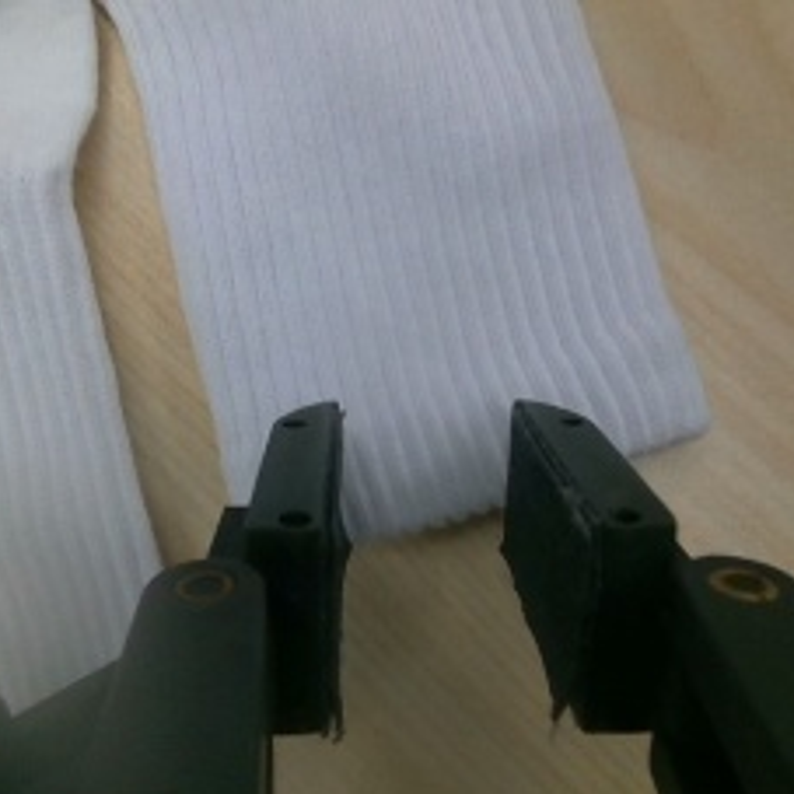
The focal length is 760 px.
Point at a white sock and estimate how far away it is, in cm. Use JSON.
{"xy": [417, 274], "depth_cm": 12.2}
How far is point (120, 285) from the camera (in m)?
0.12
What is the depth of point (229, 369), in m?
0.12
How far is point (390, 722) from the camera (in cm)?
12.2
